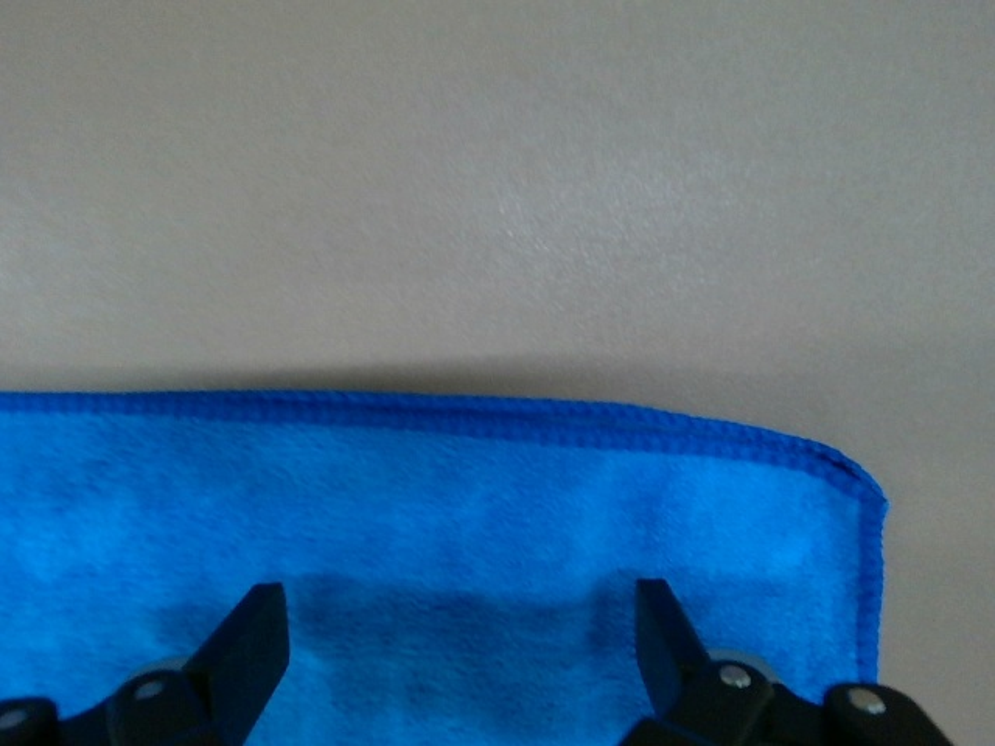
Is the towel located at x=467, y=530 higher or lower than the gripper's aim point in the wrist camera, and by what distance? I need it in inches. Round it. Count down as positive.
-1
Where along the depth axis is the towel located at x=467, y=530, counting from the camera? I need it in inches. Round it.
6
